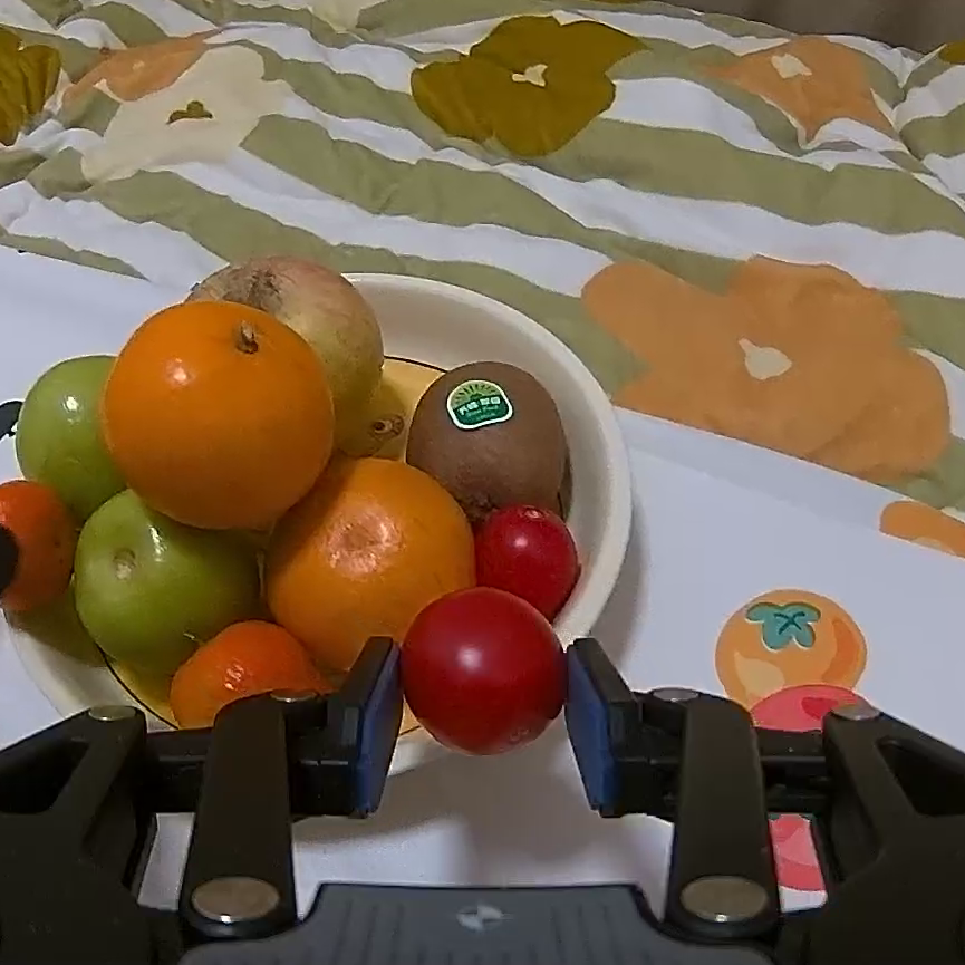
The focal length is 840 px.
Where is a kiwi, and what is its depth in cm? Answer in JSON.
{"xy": [485, 432], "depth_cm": 23.8}
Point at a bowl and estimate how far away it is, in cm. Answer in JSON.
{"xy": [436, 326], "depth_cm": 30.1}
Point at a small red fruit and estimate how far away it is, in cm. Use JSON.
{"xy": [27, 507], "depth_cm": 20.4}
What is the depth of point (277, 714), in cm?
9.5
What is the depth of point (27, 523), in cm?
20.2
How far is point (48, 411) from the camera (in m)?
0.228
